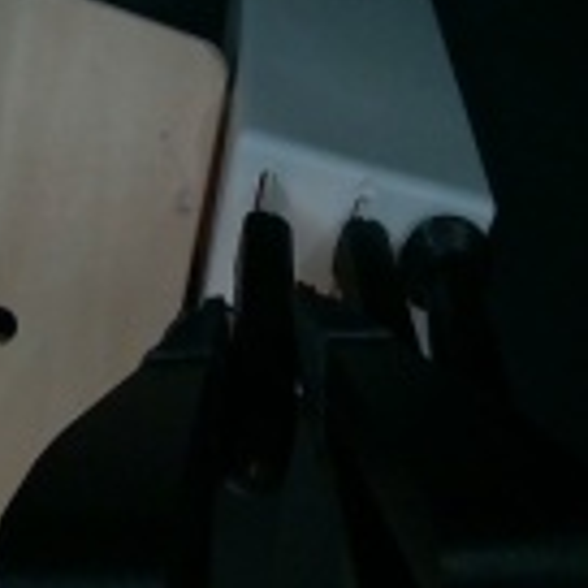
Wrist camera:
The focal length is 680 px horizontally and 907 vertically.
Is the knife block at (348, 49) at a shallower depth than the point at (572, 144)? yep
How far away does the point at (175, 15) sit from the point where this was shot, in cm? 29.5cm
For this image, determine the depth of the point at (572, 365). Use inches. 13.4in
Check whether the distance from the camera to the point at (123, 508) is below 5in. yep
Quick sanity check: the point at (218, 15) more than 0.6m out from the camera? nope
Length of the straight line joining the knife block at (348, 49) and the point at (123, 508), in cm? 17.3cm
